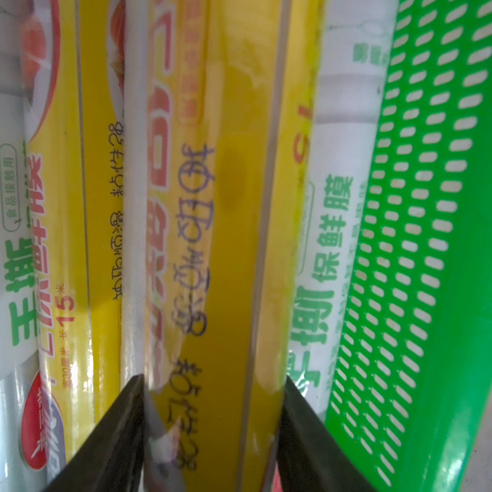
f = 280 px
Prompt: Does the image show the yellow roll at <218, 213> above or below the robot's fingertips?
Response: above

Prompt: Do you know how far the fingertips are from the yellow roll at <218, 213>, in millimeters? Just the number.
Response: 67

